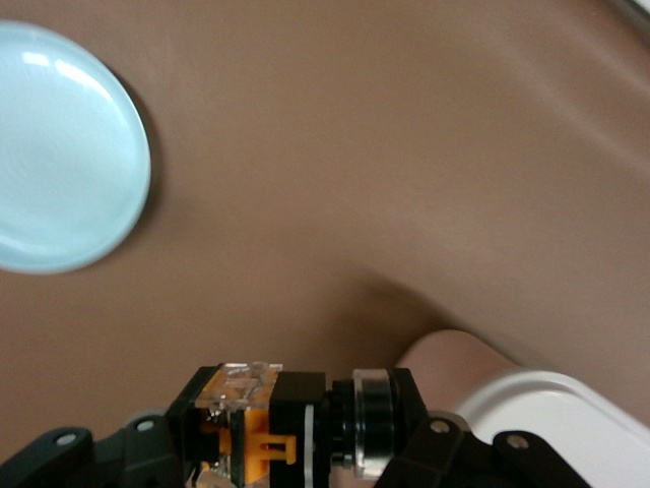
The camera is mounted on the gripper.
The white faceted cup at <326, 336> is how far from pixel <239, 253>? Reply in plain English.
I can't spot any white faceted cup.
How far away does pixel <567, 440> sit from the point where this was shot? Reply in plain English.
Pixel <567, 440> appears at a camera distance of 25.2 cm.
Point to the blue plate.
<61, 163>
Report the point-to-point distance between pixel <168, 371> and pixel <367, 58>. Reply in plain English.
distance from pixel <168, 371> to pixel <367, 58> is roughly 33.8 cm
